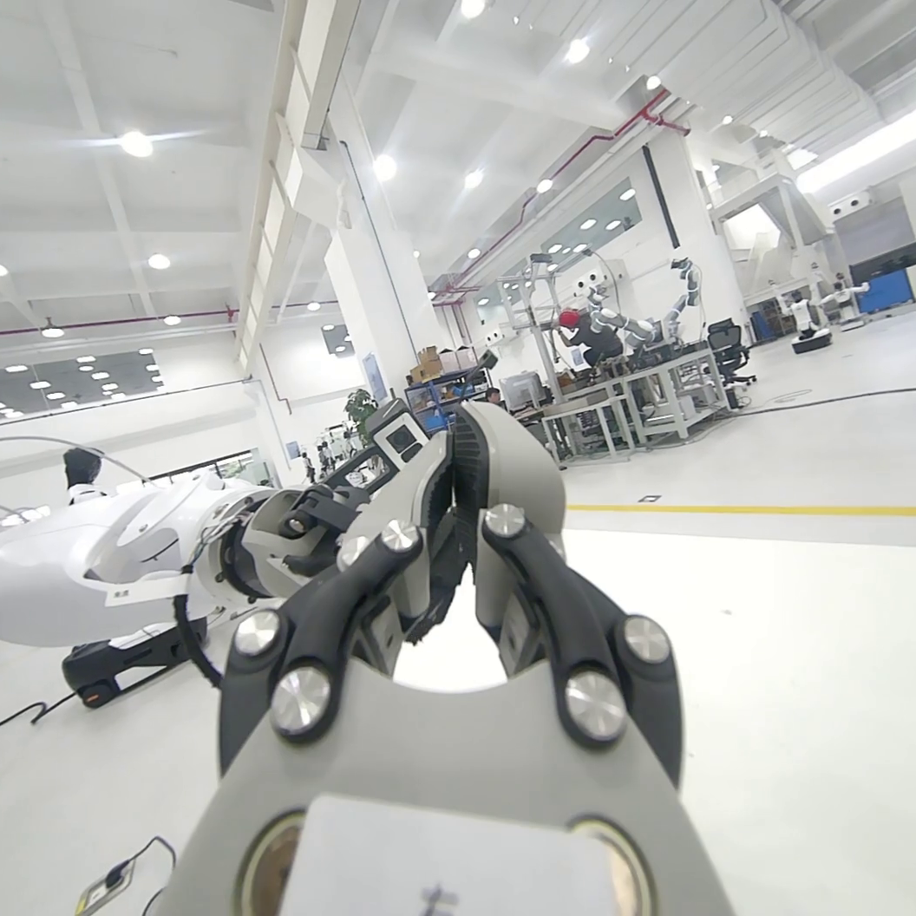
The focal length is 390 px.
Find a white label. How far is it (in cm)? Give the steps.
Pixel: (366, 857)
Edge pixels: (297, 855), (607, 855)
Size in the image = 607 − 297 = 310 px
True size ≈ 3.6 cm
Distance from the camera = focal length × true size / size in the image = 390 × 3.6 / 310 = 4.5 cm
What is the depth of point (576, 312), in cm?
406.4
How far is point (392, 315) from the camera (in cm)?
538.6
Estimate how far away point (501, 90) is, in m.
5.10
